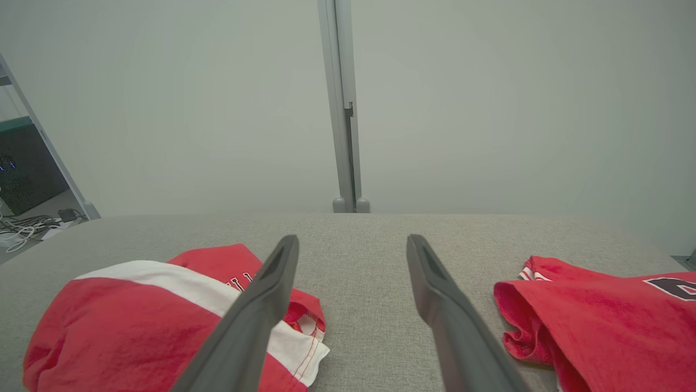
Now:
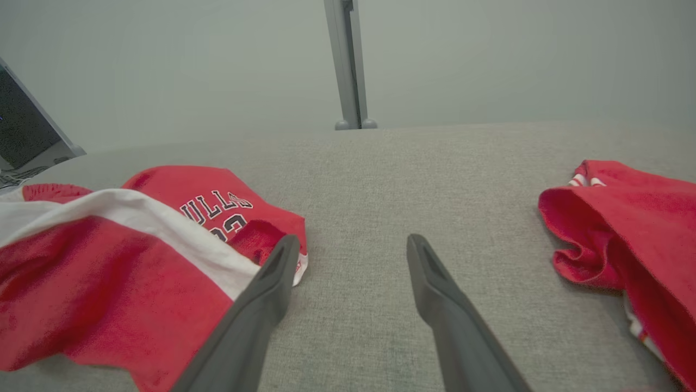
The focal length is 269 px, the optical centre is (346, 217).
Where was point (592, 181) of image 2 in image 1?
[535, 274]
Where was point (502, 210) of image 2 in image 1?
[467, 296]
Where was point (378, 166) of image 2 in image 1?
[370, 251]
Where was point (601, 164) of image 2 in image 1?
[543, 260]
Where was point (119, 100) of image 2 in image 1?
[139, 168]
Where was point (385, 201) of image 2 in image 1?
[376, 283]
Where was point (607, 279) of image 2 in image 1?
[539, 357]
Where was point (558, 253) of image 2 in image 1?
[506, 334]
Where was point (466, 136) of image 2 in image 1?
[442, 227]
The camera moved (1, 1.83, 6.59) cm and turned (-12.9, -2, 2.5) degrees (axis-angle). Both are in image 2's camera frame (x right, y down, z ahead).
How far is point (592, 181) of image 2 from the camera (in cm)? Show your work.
Match in image 1: (535, 274)
Lens distortion: too large to triangulate
Depth by eye ≈ 21.1 cm
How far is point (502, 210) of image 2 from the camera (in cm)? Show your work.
Match in image 1: (467, 296)
Lens distortion: small
With the camera's turn undone = (467, 296) rotated by (12.9, 2, -2.5) degrees = (476, 229)
Parallax in x = 476 - 502 = -26 px
Pixels from centre = 476 - 346 = 130 px
Depth = (focal length × move right - pixels from centre × move ahead) / parallax = (269 × 1 - 130 × 6.59) / (-26) = (269 - 856.7) / (-26) = -587.7 / (-26) = 22.6 cm
